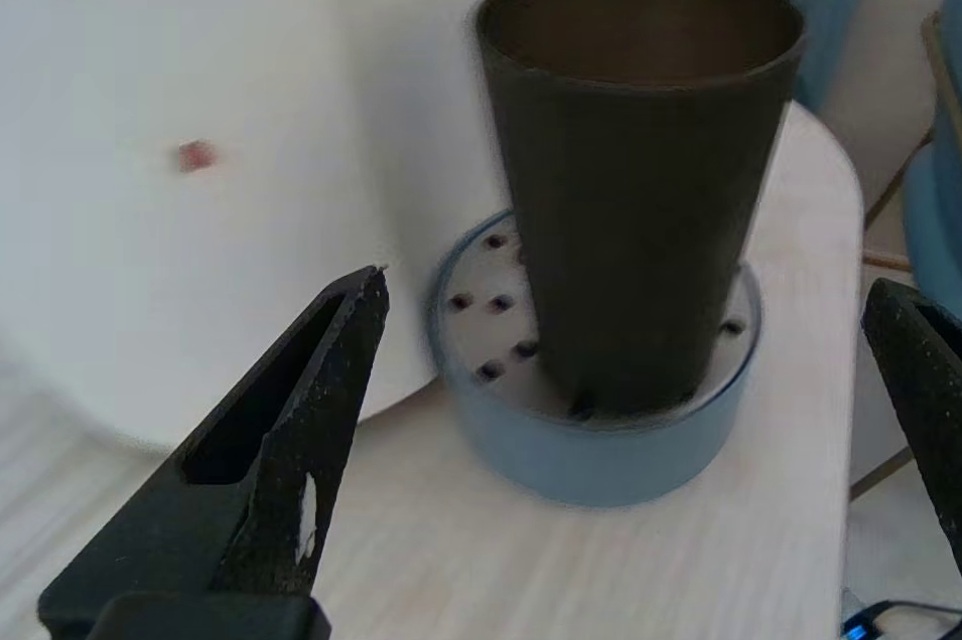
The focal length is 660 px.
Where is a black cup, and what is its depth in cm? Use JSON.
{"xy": [640, 48], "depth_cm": 19.1}
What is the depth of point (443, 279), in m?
0.25
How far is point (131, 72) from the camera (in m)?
0.15
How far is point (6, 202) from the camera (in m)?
0.18
